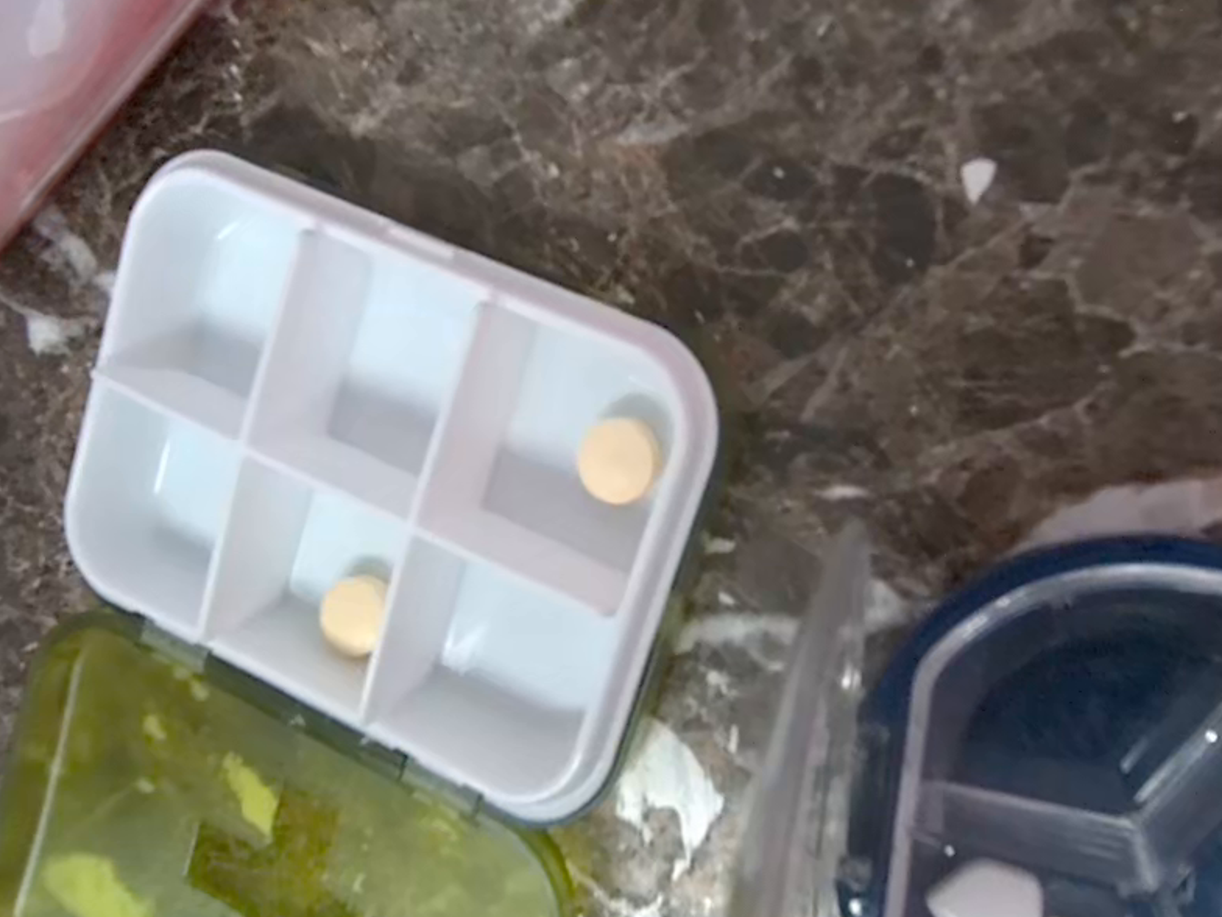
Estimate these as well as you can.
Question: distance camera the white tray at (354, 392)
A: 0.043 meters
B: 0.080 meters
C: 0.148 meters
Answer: C

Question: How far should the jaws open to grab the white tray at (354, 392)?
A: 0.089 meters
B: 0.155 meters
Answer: A

